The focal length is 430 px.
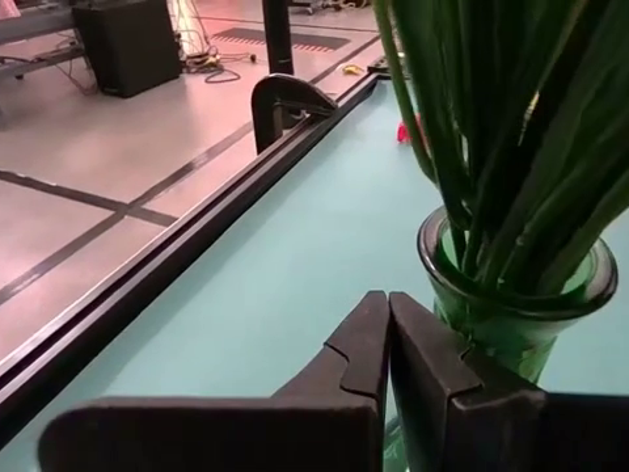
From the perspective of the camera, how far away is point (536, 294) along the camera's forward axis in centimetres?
9.5

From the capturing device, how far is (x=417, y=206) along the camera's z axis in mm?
319

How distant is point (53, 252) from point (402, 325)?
77.98 inches

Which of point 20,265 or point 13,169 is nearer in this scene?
point 20,265

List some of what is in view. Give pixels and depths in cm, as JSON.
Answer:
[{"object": "vase", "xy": [507, 282], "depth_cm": 9.7}]

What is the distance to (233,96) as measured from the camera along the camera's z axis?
10.018 feet

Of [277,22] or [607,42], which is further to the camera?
[277,22]

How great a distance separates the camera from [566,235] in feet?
0.28

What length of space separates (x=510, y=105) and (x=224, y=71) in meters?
3.74

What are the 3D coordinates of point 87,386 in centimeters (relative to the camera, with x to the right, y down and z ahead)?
(-11.0, 7.3, 21.5)

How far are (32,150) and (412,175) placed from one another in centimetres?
278.6

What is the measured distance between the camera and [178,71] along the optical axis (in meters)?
3.43

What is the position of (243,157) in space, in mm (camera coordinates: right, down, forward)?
(-371, -411, 2291)

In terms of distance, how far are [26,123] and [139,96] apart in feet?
2.33

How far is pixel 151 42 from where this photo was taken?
3.17m

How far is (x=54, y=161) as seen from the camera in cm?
240.7

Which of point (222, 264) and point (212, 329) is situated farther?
point (222, 264)

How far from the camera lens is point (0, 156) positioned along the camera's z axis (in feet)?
8.19
